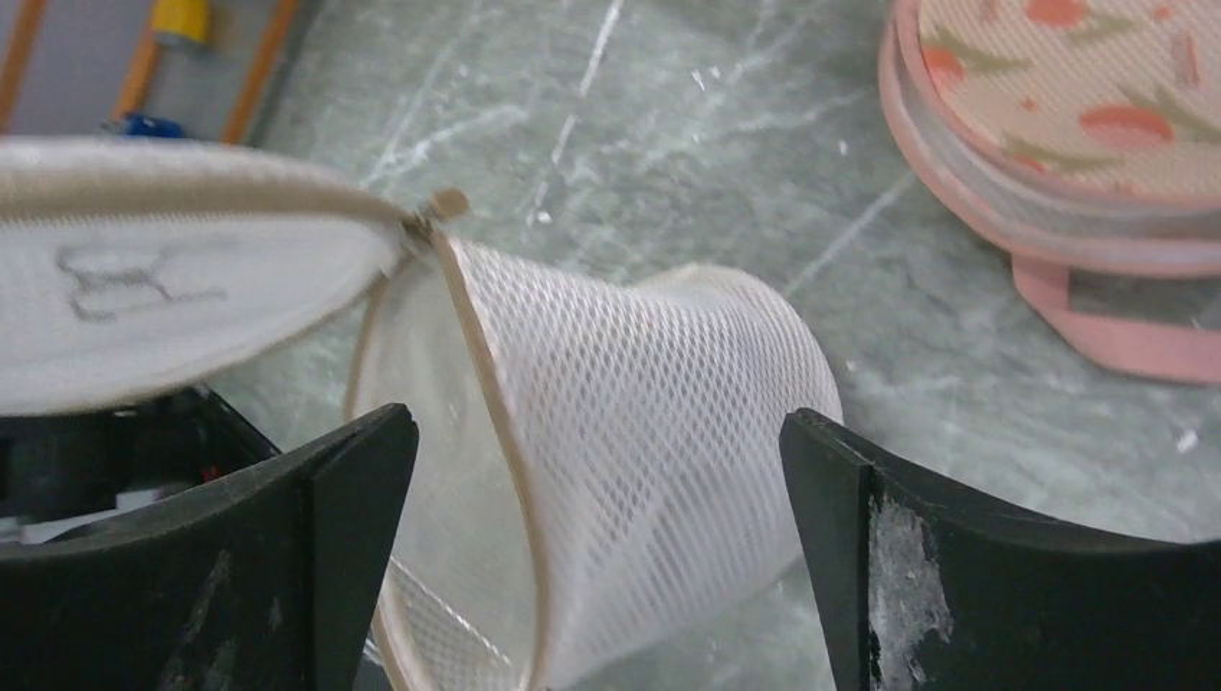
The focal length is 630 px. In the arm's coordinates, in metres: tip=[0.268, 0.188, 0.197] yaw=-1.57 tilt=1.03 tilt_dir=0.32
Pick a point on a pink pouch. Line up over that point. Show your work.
Pink pouch: at (1048, 100)
Where the gripper would land: (682, 414)
Offset right in the picture: about 0.115 m
Offset up in the picture: about 0.124 m
Picture right, in the arm's axes = (cos(yaw), sin(yaw)) = (cos(-1.57), sin(-1.57)) = (0.001, -1.000)
Picture up, in the arm's axes = (-sin(yaw), cos(yaw)) = (1.000, 0.001)
Move = offset right * picture right + offset up * picture up = 0.115 * (0.001, -1.000) + 0.124 * (1.000, 0.001) = (0.124, -0.115) m
Goal = tip + move = (0.268, 0.188) + (0.124, -0.115) = (0.392, 0.073) m
Length of the move = sqrt(0.124^2 + (-0.115)^2) = 0.169 m
Lined up to begin with (within 0.02 m)? 0.169 >= 0.02, so no
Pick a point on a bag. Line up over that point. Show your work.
Bag: at (599, 395)
Where the gripper would land: (682, 414)
Offset right in the picture: about -0.013 m
Offset up in the picture: about 0.006 m
Picture right, in the arm's axes = (cos(yaw), sin(yaw)) = (cos(-1.57), sin(-1.57)) = (0.001, -1.000)
Picture up, in the arm's axes = (-sin(yaw), cos(yaw)) = (1.000, 0.001)
Move = offset right * picture right + offset up * picture up = -0.013 * (0.001, -1.000) + 0.006 * (1.000, 0.001) = (0.006, 0.013) m
Goal = tip + move = (0.268, 0.188) + (0.006, 0.013) = (0.274, 0.201) m
Length of the move = sqrt(0.006^2 + 0.013^2) = 0.014 m
Lined up to begin with (within 0.02 m)? 0.014 < 0.02, so yes
